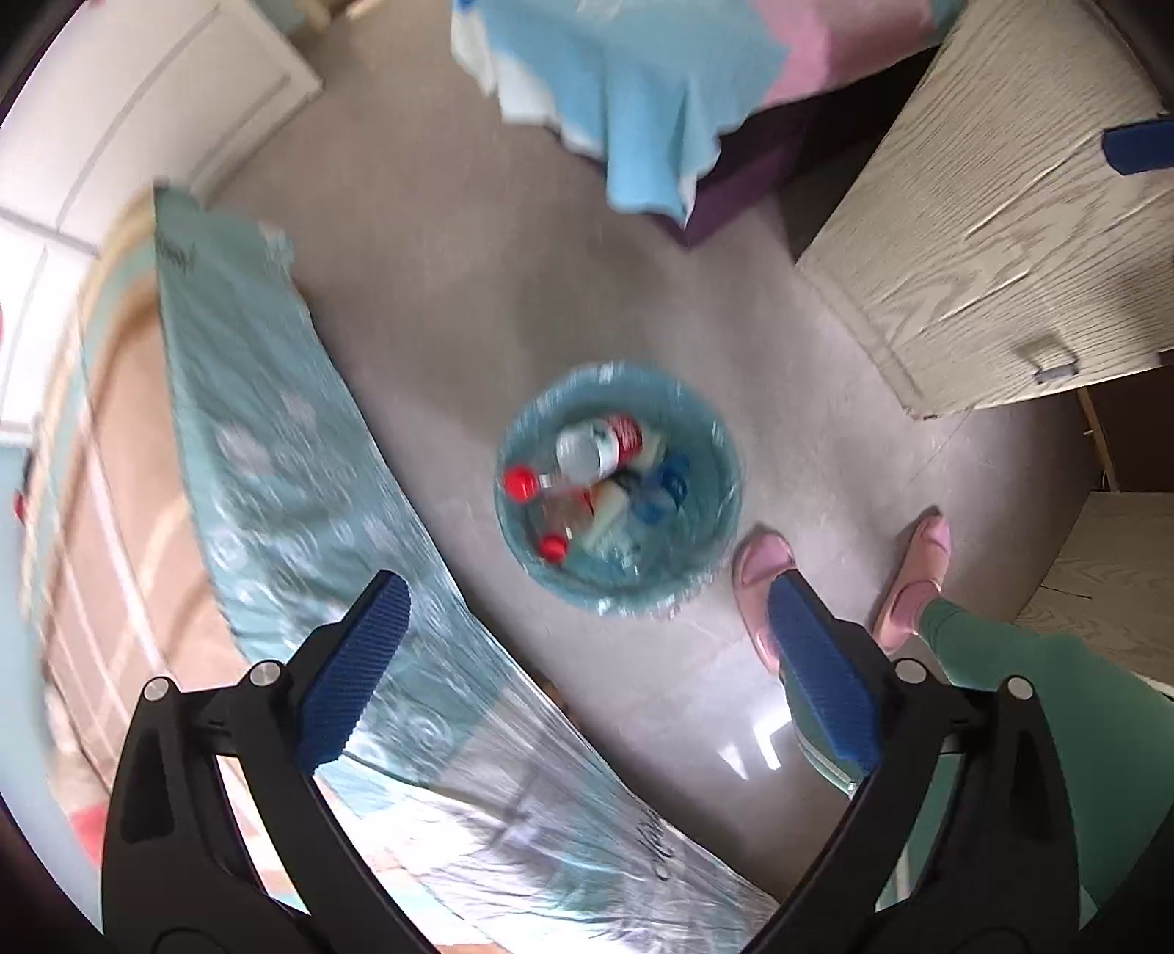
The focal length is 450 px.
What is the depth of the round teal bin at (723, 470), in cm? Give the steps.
Actual size ≈ 24.1 cm
Opposite edges: (552, 592), (686, 385)
Apparent size = √((686 - 552)² + (592 - 385)²) = 247 px
Depth = focal length × actual size / apparent size = 450 × 24.1 / 247 = 43.9 cm
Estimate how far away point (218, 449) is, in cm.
33.0
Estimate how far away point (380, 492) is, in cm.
56.4
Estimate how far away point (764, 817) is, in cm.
65.8
